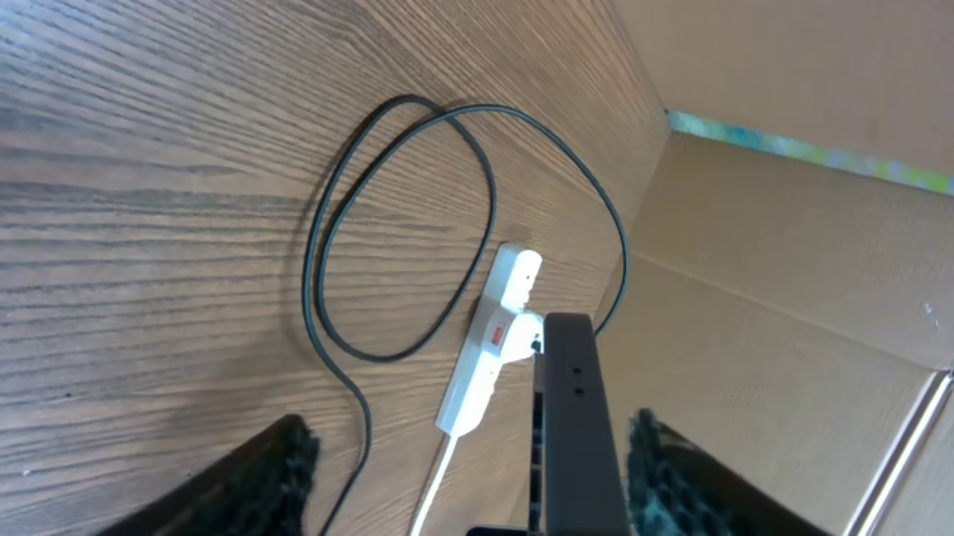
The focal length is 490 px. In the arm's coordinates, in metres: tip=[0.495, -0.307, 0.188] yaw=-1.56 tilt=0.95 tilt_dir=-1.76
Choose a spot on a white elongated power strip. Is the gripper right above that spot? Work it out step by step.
White elongated power strip: pixel (504, 334)
Where the gripper would land: (82, 182)
Error right in the image ≈ 0.234 m
Error up in the image ≈ -0.227 m
Image right, in the arm's axes = (cos(yaw), sin(yaw)) = (cos(-1.56), sin(-1.56)) = (0.011, -1.000)
Image up, in the arm's axes = (-sin(yaw), cos(yaw)) = (1.000, 0.011)
Move = error right × image right + error up × image up = 0.234 × (0.011, -1.000) + (-0.227) × (1.000, 0.011) = (-0.224, -0.236) m
New position = tip + move = (0.495, -0.307) + (-0.224, -0.236) = (0.271, -0.543) m
Distance to move = √((-0.224)² + (-0.236)²) = 0.325 m
Lined up (within 0.02 m)? 0.325 ≥ 0.02, so no
